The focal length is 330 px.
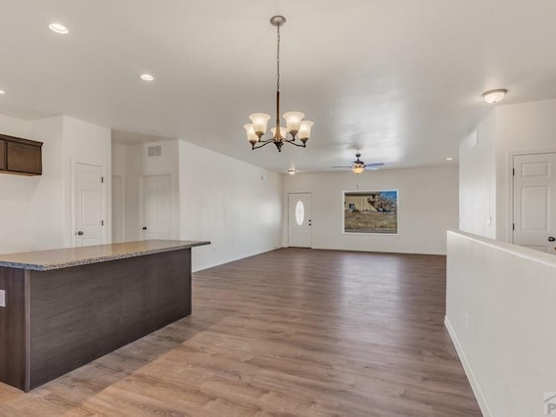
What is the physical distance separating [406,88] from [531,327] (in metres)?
3.05

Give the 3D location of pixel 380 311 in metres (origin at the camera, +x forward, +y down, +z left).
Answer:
(4.27, 1.34, -1.32)

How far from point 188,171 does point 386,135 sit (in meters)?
3.90

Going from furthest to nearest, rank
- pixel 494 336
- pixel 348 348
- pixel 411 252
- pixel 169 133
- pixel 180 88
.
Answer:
pixel 411 252 → pixel 169 133 → pixel 180 88 → pixel 348 348 → pixel 494 336

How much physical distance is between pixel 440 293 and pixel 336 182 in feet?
20.6

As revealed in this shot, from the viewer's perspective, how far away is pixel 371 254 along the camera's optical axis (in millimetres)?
9910

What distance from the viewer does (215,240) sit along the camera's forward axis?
7.69 metres

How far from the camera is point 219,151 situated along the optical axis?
296 inches

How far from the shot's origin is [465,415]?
2.13 m

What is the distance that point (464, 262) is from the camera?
2844 mm

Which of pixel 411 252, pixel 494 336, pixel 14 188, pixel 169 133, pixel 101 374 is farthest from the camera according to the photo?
pixel 411 252

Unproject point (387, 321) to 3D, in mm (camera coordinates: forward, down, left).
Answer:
(3908, 1338, -1287)

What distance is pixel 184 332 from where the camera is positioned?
352 cm

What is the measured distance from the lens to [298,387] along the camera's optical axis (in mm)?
2454

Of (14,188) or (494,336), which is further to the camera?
(14,188)

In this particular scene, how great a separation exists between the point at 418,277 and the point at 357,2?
560 cm

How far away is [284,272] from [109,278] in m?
4.41

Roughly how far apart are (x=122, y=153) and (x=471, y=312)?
6.76m

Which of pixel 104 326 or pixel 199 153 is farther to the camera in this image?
pixel 199 153

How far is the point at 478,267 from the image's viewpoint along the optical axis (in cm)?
238

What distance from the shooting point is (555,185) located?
13.8 ft

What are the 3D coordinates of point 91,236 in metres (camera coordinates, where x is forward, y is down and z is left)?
(5.21, 0.45, 3.02)

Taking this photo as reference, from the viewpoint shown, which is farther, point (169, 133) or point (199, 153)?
point (199, 153)
